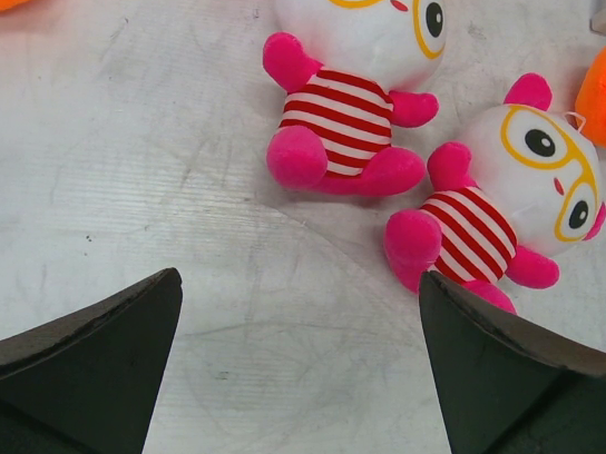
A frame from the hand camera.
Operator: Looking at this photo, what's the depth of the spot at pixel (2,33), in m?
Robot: I'd estimate 0.306 m.
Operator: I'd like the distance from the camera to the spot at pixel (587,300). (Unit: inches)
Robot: Somewhere near 15.1 in.
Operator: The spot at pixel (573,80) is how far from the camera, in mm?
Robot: Estimated at 398 mm.
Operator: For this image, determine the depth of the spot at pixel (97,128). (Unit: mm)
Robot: Maybe 314 mm.
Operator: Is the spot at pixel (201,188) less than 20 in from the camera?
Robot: Yes
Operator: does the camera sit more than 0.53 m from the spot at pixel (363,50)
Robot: No
